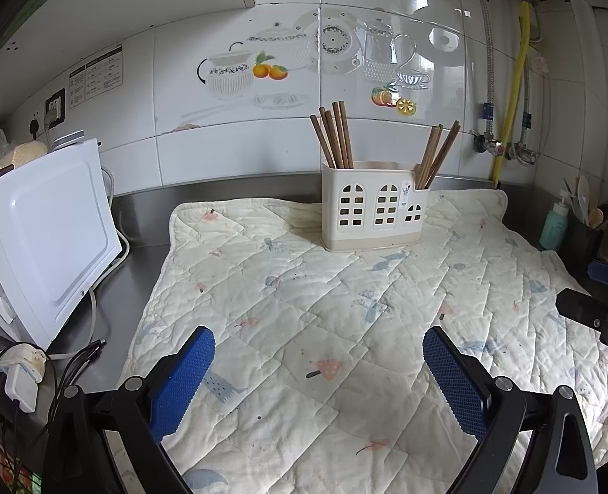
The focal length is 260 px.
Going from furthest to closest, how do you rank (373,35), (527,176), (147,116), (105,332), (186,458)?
(527,176), (147,116), (373,35), (105,332), (186,458)

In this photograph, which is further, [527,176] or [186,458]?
[527,176]

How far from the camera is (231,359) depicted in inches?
9.62

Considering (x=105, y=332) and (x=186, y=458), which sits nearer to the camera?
(x=186, y=458)

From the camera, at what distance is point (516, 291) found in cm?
30.8

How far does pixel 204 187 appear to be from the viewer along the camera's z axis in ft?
1.549

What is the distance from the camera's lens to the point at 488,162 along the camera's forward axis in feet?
1.663

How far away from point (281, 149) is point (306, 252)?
0.204 m

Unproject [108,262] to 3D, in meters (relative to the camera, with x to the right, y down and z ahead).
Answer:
(-0.381, 0.026, 0.398)

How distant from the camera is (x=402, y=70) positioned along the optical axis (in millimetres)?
405

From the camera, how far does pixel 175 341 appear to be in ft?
0.858

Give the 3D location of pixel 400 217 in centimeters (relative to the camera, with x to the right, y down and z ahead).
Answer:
(16.9, -5.3, 43.0)

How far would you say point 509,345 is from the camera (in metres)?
0.223

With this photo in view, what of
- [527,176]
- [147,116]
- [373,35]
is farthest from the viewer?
[527,176]

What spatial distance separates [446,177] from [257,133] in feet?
1.376

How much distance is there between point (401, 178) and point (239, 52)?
37.6 cm

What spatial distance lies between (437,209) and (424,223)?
4.4cm

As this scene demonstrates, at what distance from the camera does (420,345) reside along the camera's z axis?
0.250 m

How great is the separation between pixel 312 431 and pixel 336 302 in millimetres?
174

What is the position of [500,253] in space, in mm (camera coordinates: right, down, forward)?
(398, 10, 416)

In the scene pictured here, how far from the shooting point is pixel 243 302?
1.072ft

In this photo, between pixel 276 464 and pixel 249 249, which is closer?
pixel 276 464

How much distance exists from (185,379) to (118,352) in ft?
0.895
